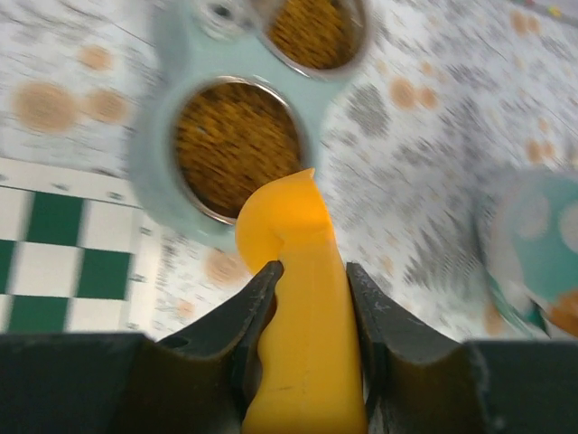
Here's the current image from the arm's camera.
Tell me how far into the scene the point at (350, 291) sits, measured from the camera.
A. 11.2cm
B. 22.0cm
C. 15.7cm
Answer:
A.
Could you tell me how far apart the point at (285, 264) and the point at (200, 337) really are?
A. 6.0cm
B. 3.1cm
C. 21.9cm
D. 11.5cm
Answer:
A.
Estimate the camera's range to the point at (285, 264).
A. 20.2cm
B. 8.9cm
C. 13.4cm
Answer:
C.
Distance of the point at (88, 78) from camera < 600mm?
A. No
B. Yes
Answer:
B.
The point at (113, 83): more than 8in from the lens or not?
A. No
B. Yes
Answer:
B.
